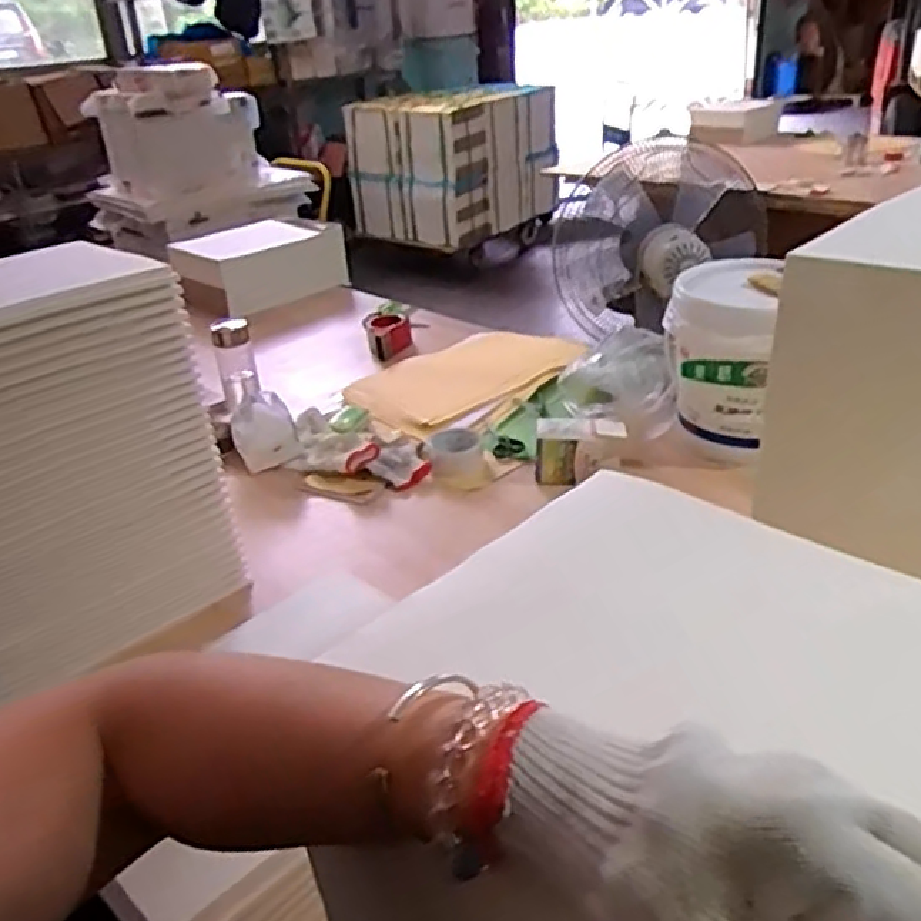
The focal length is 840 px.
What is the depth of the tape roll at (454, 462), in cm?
135.0
